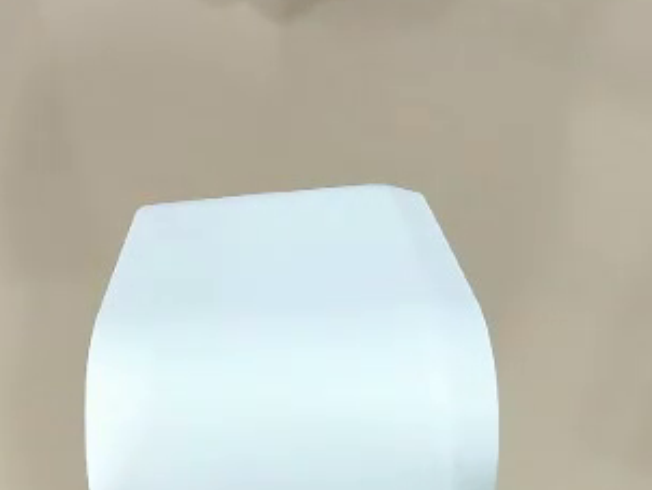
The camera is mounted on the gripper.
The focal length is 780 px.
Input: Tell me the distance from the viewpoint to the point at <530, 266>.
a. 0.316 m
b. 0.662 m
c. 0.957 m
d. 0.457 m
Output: a. 0.316 m
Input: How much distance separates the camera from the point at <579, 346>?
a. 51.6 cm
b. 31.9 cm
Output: b. 31.9 cm
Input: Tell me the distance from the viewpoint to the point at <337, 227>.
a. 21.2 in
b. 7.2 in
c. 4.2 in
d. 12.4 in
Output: c. 4.2 in
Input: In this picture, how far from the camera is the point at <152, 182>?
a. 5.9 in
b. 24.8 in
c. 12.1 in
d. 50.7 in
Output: c. 12.1 in
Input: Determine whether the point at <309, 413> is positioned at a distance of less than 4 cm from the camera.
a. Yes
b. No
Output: b. No
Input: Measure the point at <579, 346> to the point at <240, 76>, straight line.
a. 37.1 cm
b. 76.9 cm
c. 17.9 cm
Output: c. 17.9 cm
